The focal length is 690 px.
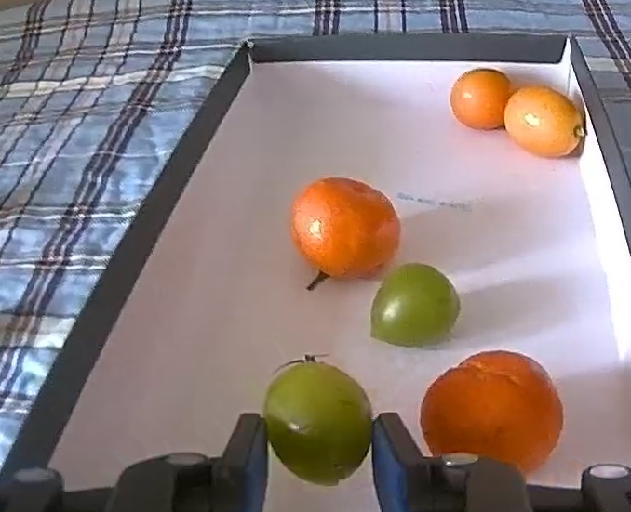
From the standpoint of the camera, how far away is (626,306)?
0.695 feet

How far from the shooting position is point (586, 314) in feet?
0.766

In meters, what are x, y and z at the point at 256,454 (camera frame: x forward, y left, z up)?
(0.112, 0.010, -0.033)

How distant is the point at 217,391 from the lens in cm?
22.8

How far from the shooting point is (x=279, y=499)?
0.194m

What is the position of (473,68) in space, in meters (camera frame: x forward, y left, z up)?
(0.340, -0.081, 0.096)

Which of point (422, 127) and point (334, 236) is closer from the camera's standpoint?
point (334, 236)

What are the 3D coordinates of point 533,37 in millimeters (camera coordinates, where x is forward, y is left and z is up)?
(325, -110, 111)

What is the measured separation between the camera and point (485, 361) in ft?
0.612

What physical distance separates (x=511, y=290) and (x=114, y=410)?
0.146m

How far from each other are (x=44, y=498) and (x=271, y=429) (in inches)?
2.66

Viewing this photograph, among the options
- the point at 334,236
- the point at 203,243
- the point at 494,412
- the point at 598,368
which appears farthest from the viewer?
the point at 203,243

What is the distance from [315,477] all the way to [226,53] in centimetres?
36.0

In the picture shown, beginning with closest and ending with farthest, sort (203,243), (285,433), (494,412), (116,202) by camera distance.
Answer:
(285,433) < (494,412) < (203,243) < (116,202)

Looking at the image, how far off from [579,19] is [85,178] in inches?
12.94

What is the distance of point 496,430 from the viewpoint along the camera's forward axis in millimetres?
169

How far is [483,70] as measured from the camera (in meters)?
0.320

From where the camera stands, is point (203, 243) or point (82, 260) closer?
point (203, 243)

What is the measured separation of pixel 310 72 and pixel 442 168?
0.312 ft

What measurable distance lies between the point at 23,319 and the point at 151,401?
0.089 metres

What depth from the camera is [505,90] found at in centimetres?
31.6

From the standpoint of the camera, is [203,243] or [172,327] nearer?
[172,327]

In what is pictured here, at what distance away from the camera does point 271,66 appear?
1.174 ft
